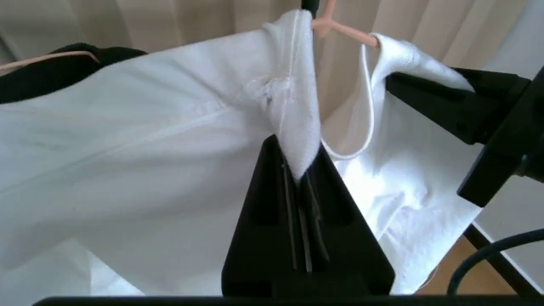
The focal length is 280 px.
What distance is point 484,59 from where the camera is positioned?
81.8cm

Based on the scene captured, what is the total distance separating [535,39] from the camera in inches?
27.73

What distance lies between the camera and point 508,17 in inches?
27.77

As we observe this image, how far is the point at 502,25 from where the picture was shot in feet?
2.371

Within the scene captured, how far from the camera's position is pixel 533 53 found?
71.9cm

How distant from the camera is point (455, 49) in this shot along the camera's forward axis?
0.737 meters

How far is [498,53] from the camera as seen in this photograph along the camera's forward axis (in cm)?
79.1
